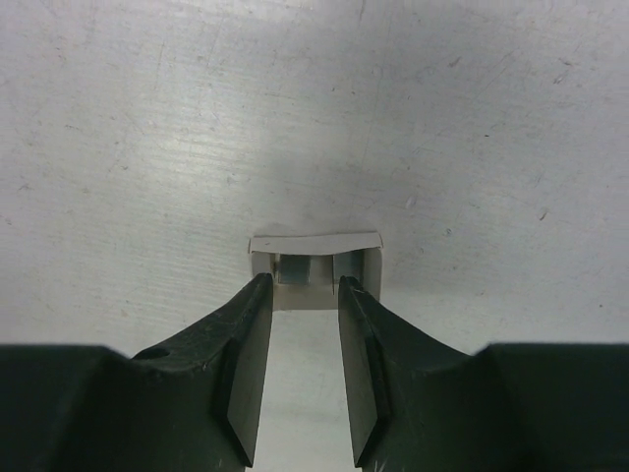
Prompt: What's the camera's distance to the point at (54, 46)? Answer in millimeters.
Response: 129 millimeters.

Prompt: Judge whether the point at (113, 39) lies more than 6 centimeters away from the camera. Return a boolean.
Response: True

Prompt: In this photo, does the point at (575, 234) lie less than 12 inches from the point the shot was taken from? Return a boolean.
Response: True

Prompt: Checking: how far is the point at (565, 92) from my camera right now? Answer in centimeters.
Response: 13.2 centimeters.

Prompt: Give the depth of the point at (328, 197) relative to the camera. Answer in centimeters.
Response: 15.2 centimeters.

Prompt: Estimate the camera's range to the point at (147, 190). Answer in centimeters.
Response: 15.3 centimeters.

